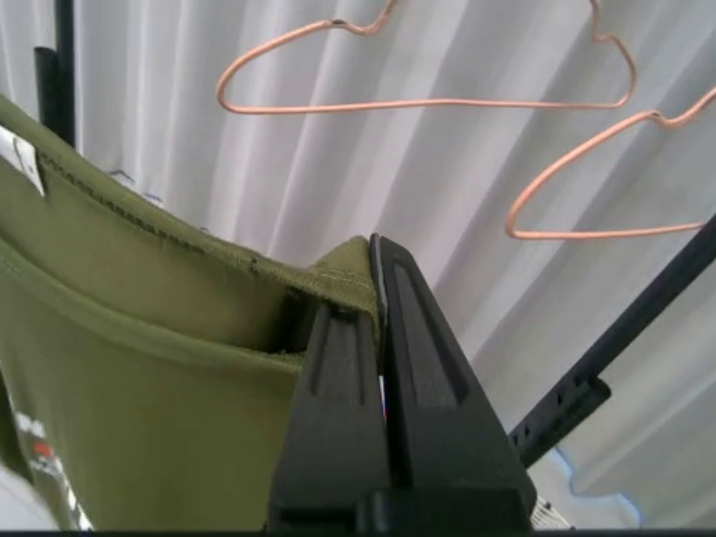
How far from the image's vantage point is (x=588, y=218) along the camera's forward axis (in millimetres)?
993

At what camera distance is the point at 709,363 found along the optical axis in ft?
3.40

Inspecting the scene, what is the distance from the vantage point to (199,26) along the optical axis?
115.0cm

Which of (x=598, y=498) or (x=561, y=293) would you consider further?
(x=598, y=498)

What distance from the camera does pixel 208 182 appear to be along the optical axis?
55.62 inches

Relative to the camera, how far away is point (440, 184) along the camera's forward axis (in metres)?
1.12

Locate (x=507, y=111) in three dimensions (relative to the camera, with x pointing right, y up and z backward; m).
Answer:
(0.298, 0.317, -0.979)

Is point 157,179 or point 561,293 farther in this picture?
point 157,179

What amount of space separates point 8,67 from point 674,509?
89.96 inches

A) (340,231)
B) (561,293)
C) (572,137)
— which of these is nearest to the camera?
(572,137)

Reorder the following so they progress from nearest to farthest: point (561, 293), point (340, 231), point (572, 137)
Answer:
point (572, 137)
point (561, 293)
point (340, 231)

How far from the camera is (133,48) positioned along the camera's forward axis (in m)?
1.28

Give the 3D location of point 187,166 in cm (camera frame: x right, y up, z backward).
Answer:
(-50.2, 30.0, -137.1)

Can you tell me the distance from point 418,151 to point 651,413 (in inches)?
31.67

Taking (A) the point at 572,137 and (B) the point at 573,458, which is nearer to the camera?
(A) the point at 572,137

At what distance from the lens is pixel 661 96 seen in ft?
2.85

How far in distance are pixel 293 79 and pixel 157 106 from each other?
1.517ft

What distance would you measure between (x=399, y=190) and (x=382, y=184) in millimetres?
46

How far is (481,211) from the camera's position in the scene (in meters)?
1.07

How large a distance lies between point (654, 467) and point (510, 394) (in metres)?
0.36

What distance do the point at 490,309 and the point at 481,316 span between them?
0.04 meters

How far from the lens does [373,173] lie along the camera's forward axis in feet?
3.88

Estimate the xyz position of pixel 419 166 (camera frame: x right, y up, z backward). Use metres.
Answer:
(0.138, 0.235, -1.109)
